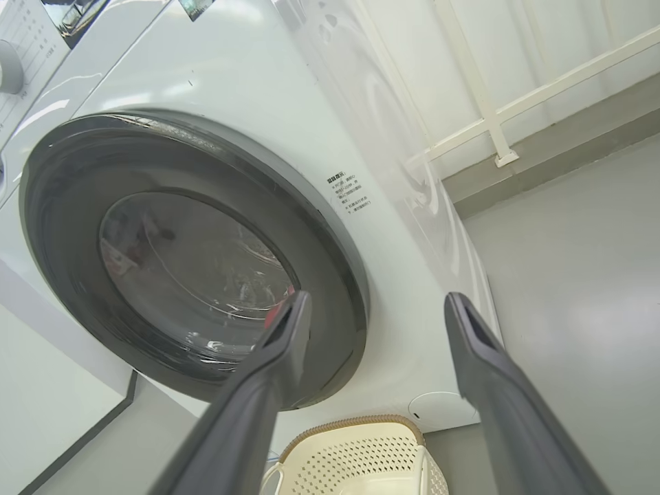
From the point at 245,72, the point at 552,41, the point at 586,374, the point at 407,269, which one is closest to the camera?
the point at 245,72

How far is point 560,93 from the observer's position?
991 millimetres

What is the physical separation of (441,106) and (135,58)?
94.4cm

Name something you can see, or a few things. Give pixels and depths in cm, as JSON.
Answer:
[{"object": "door", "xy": [57, 275], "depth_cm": 50.8}]

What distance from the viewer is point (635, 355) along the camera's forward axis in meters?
0.461

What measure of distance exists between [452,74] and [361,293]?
3.000 ft

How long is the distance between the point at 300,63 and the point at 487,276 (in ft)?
2.052

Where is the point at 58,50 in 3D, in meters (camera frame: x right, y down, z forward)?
(-0.281, -0.205, 0.361)

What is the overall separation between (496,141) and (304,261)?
91.5 cm

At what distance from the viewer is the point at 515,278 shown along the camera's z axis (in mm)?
749

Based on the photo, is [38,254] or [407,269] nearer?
[407,269]

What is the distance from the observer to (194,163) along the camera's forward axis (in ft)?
1.147

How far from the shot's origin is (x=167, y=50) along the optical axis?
332 mm

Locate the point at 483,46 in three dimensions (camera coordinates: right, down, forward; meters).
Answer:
(0.458, -0.604, 0.949)

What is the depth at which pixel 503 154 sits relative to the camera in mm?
1027

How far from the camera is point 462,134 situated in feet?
3.399

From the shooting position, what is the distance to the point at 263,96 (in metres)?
0.332

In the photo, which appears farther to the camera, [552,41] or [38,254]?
[552,41]
